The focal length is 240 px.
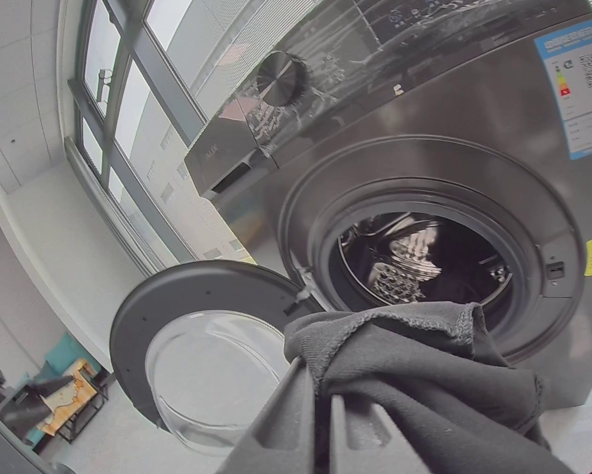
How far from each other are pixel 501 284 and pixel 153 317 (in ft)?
1.96

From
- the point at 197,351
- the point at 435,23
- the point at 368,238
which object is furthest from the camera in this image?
the point at 368,238

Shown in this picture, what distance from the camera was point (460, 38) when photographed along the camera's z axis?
0.427 ft

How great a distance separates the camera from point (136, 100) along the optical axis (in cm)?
152.6

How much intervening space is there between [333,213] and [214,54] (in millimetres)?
1175

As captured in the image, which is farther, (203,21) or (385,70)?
(203,21)

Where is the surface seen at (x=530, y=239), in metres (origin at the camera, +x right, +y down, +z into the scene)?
(0.255, 0.006, 0.197)

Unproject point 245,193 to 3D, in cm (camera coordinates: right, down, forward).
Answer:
(-8.2, -6.9, 38.8)

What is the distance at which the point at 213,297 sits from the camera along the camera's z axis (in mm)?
400

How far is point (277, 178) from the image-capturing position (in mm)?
332

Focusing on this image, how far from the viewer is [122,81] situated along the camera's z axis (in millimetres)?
1464

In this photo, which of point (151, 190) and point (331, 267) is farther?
point (151, 190)

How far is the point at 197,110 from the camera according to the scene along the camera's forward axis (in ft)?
4.09

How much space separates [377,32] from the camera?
0.16 metres

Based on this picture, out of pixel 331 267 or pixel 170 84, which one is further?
pixel 170 84

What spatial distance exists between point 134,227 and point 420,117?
3.77 meters

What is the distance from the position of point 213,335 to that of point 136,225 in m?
3.38

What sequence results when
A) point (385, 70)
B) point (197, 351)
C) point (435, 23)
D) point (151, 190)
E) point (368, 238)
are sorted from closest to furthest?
1. point (435, 23)
2. point (385, 70)
3. point (197, 351)
4. point (368, 238)
5. point (151, 190)

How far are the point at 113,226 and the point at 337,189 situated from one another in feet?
12.19

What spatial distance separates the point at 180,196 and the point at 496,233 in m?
2.09

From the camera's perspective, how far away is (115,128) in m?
1.96

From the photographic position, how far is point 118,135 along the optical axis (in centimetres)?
203.9

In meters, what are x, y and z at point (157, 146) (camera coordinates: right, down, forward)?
(-1.076, -0.687, 1.686)
